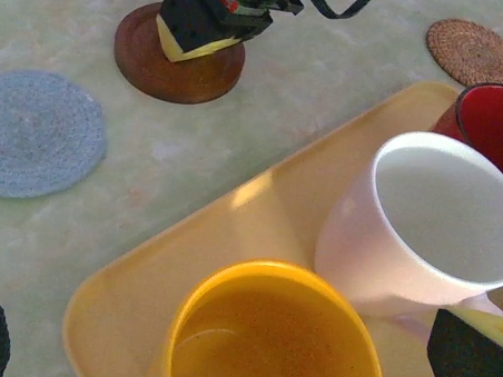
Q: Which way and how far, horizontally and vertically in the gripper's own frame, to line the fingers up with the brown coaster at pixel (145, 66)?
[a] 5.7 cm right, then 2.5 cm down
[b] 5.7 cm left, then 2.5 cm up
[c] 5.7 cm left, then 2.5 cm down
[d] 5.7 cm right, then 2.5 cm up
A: [c] 5.7 cm left, then 2.5 cm down
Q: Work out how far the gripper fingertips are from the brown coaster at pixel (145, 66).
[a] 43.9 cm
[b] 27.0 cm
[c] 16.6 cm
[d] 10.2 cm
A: [b] 27.0 cm
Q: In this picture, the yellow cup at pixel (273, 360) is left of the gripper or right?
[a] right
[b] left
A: [a] right
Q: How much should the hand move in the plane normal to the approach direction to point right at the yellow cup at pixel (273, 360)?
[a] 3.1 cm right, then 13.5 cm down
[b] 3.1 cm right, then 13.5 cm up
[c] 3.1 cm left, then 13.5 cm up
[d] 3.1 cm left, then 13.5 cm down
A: [a] 3.1 cm right, then 13.5 cm down
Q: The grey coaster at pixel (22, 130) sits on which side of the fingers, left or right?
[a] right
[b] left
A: [b] left
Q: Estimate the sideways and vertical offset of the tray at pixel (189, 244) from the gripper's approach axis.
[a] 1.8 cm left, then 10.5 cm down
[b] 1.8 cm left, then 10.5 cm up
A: [a] 1.8 cm left, then 10.5 cm down
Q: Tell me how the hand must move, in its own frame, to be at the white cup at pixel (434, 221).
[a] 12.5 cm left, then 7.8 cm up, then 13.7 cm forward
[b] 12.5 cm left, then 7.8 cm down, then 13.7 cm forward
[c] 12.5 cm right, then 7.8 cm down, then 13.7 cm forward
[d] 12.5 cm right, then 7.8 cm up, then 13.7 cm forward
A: [c] 12.5 cm right, then 7.8 cm down, then 13.7 cm forward
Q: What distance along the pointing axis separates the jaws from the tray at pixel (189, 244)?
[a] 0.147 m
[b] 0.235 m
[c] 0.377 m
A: [a] 0.147 m
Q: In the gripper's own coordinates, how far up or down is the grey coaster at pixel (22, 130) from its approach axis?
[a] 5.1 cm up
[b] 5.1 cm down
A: [b] 5.1 cm down
